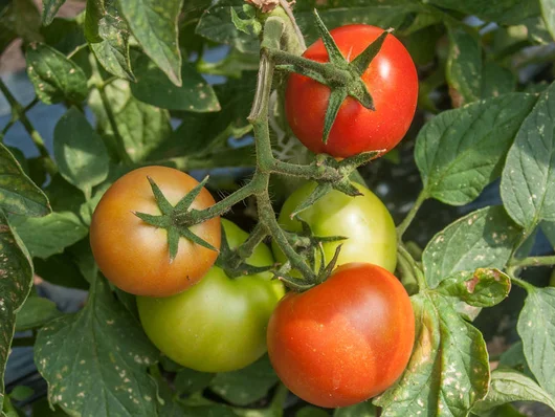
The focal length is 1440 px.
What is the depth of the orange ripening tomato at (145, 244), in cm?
59.8
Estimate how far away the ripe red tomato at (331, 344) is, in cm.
60.2
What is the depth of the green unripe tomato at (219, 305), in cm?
64.6
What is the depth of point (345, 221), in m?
0.654
